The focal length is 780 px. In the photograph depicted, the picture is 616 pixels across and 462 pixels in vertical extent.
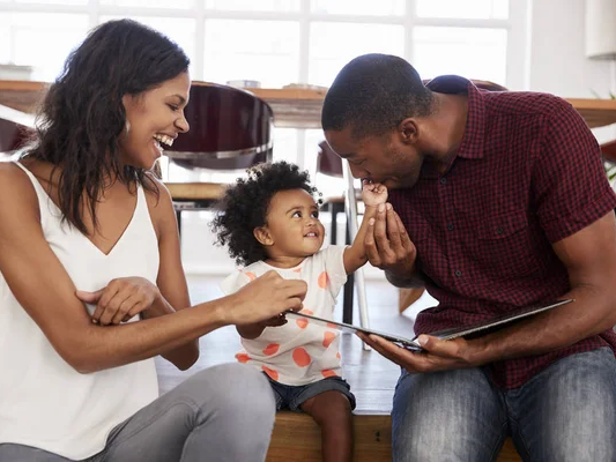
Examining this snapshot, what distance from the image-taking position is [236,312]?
117 cm

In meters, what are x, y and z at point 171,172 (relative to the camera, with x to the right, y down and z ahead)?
(-1.11, -0.48, 6.38)

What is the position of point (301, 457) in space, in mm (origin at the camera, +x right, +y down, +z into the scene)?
(-15, 492, 1699)

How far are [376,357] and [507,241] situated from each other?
108 cm

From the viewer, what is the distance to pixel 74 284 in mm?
1252

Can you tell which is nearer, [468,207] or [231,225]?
[468,207]

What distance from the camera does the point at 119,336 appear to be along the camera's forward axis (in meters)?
1.18

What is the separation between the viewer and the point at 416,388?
144 cm

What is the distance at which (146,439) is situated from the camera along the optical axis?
1.20 m

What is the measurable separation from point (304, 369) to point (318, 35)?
501cm

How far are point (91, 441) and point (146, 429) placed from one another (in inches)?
3.6

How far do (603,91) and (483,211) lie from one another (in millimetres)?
5116

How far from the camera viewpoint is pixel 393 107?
147 centimetres

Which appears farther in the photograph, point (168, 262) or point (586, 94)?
point (586, 94)

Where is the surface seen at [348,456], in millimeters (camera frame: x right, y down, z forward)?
(84, 470, 1632)

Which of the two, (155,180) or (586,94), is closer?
(155,180)

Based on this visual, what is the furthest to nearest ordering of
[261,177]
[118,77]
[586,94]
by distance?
[586,94]
[261,177]
[118,77]

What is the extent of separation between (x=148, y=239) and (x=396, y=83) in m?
0.54

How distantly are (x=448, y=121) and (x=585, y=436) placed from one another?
621 millimetres

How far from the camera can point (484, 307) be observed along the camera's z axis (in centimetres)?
151

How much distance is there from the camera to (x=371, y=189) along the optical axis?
5.20 feet

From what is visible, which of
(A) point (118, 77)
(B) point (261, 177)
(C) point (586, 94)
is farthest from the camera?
(C) point (586, 94)

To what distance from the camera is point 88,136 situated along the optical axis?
4.34 ft
